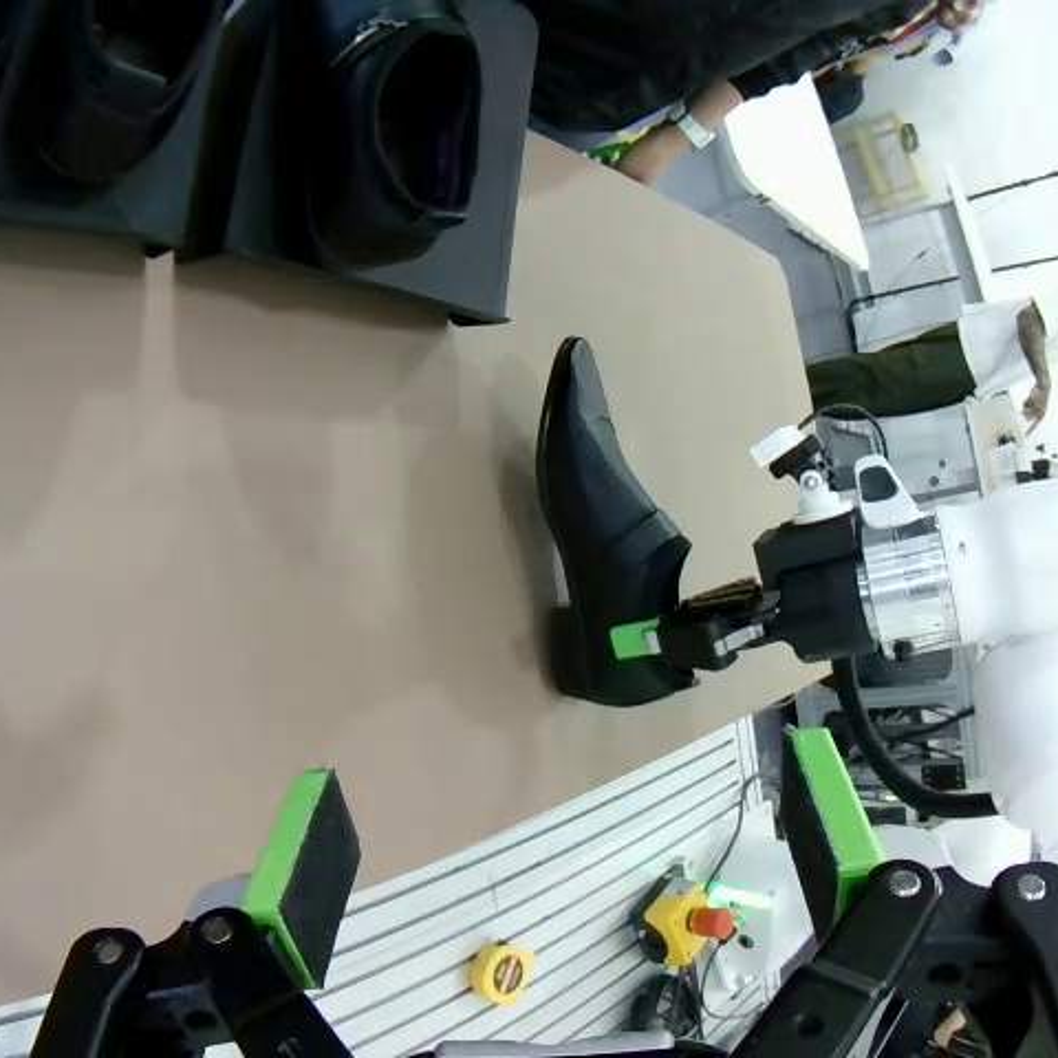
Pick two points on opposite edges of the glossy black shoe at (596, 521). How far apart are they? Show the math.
Real size ≈ 8.4 cm
Endpoints: (549, 525), (666, 516)
Apparent size = √((666 - 549)² + (525 - 516)²) = 117 px
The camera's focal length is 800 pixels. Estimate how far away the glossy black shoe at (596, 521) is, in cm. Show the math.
Distance = focal length × real size / apparent size = 800 × 8.4 / 117 = 57.4 cm
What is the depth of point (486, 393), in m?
0.60
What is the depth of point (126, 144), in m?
0.28
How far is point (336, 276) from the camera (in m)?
0.43
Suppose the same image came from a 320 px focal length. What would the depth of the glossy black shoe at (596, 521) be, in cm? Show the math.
Distance = focal length × real size / apparent size = 320 × 8.4 / 117 = 23.0 cm
